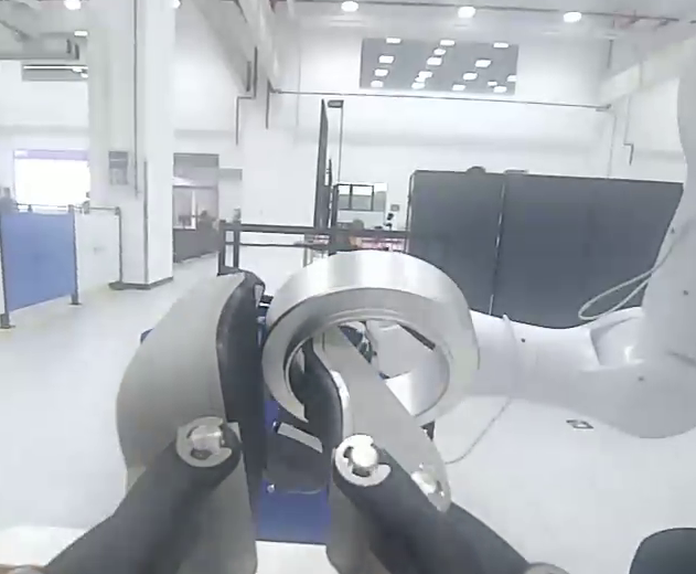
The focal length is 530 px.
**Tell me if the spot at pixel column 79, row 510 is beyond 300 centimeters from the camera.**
No.

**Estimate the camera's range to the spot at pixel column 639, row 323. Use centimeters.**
52.8 centimeters.

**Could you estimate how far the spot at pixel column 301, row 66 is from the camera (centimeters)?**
810.1 centimeters.

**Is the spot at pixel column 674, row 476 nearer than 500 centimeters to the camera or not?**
Yes.

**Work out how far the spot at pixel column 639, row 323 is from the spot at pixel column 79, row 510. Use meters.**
1.993 meters.

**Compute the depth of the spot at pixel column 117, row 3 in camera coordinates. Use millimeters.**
5893 millimeters.

